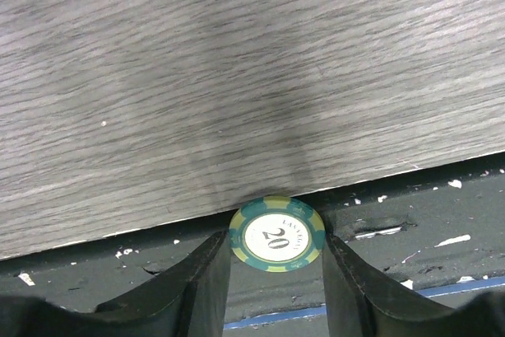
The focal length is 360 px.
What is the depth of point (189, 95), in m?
0.114
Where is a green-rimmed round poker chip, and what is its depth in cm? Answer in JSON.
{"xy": [276, 226], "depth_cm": 14.1}
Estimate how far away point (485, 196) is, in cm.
13.6
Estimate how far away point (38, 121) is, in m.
0.121
